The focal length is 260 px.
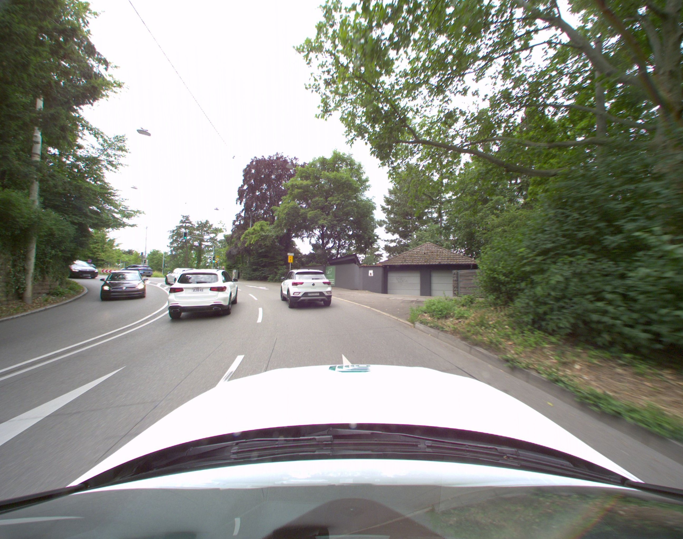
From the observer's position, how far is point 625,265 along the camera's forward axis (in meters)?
3.41

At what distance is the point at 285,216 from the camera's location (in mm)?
22118

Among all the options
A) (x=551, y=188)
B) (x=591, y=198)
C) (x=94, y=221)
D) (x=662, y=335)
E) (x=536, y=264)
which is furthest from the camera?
(x=94, y=221)

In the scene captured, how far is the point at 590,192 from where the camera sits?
3.89m

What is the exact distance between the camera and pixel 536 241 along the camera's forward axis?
4385mm

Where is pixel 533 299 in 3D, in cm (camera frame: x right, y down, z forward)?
(322, 53, 440)

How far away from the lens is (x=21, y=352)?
5.35 meters

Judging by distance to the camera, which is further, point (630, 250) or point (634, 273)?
point (630, 250)

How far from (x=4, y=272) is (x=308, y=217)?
15.7 meters

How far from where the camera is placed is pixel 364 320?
7735 millimetres

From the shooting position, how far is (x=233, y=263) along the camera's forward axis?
37347 mm

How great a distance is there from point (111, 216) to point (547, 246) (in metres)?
22.7

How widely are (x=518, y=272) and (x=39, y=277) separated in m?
18.0

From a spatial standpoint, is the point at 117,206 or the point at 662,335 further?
the point at 117,206

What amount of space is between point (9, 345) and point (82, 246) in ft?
37.6

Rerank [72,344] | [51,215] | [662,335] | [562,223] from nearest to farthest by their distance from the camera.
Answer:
[662,335]
[562,223]
[72,344]
[51,215]

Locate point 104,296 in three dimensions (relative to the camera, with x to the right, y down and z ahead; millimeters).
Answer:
(-13775, 1605, 14572)

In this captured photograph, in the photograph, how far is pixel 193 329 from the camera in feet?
22.8

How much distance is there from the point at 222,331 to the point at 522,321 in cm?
680

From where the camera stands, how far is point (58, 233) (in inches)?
445

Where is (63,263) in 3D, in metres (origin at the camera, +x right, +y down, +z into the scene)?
(-15.74, -0.25, 14.20)

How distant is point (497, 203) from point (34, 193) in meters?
27.3

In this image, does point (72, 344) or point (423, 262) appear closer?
point (72, 344)
